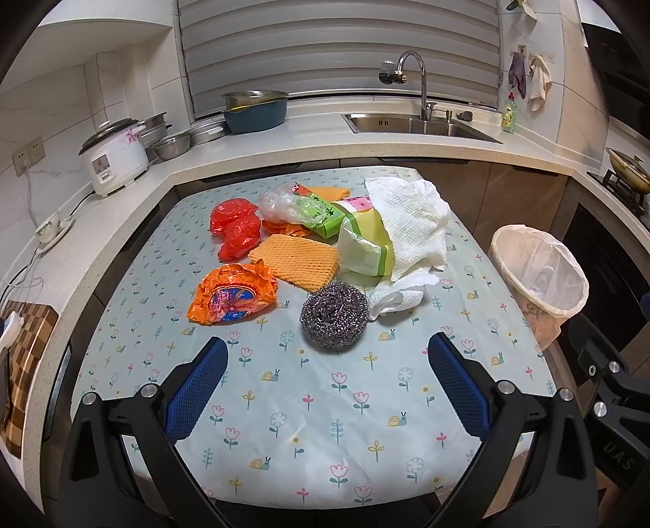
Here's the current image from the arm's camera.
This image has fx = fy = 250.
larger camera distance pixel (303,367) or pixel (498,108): Pixel (498,108).
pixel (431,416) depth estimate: 19.2 cm.
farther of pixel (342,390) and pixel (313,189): Pixel (313,189).
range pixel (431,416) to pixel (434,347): 14.9 cm.
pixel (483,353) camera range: 23.0 cm.
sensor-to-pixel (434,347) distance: 10.3 cm.
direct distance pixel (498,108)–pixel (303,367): 161.7 cm.
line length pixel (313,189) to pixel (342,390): 36.5 cm.
